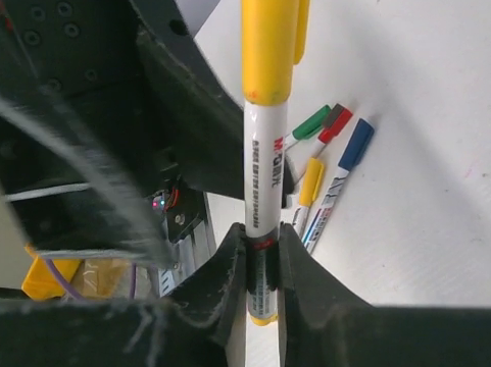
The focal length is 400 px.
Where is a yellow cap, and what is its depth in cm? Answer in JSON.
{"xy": [312, 178], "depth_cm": 33.3}
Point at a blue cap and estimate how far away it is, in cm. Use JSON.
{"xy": [353, 153], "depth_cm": 30.7}
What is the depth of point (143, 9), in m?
0.150
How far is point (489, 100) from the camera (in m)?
0.247
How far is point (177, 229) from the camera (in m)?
0.488
